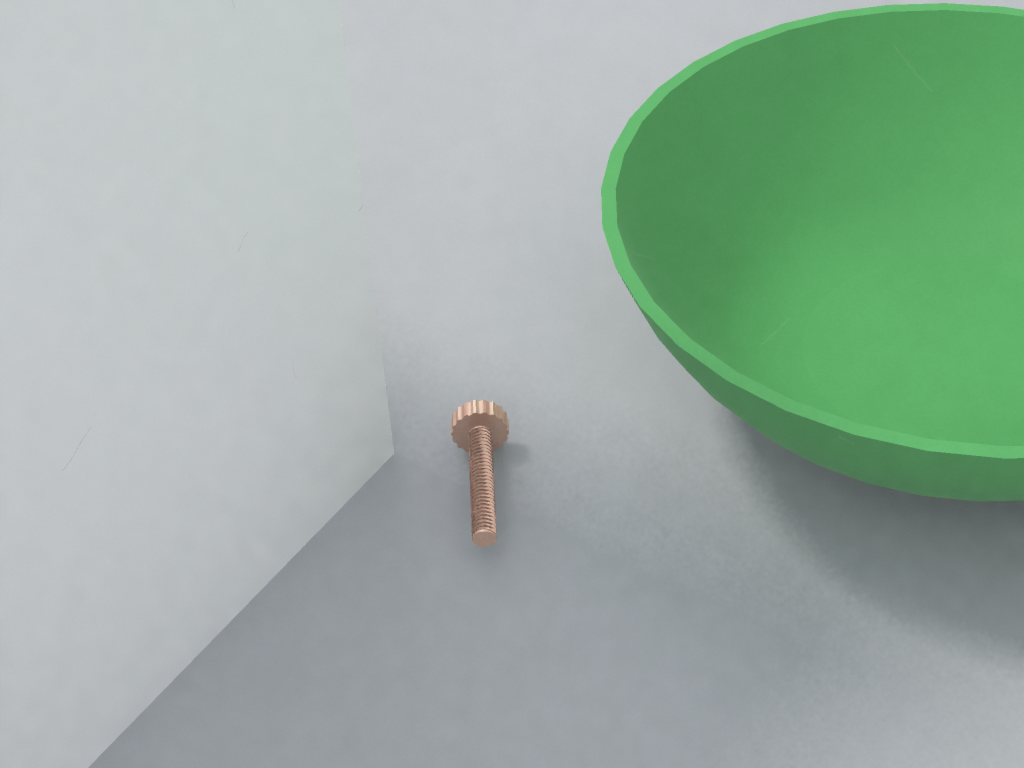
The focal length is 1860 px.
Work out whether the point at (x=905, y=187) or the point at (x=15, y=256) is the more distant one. the point at (x=905, y=187)
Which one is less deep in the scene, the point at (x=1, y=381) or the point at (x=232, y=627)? the point at (x=1, y=381)
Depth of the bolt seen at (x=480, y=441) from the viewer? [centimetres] 37.9 cm
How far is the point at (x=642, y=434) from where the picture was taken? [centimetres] 39.0 cm
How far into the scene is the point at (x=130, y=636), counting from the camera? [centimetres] 33.0 cm
